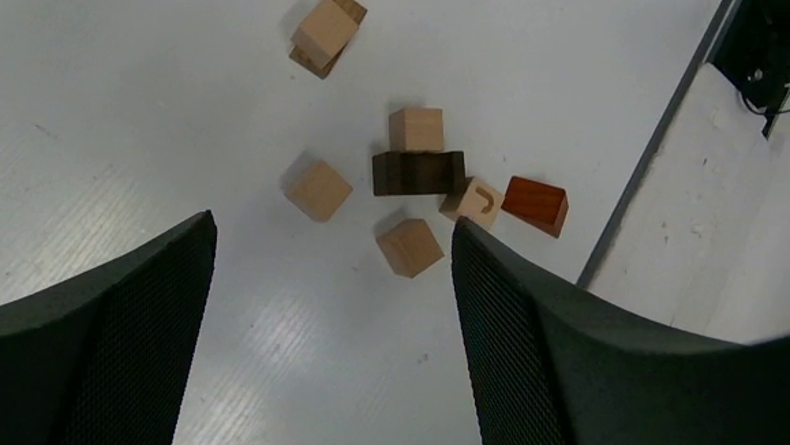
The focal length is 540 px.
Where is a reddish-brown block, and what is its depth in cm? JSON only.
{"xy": [539, 205], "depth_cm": 40.8}
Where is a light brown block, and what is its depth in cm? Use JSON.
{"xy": [410, 247], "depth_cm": 36.3}
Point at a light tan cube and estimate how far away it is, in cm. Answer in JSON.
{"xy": [328, 29], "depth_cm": 34.3}
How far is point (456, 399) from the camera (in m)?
0.39
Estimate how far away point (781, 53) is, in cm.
52.0
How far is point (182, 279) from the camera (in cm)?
12.4
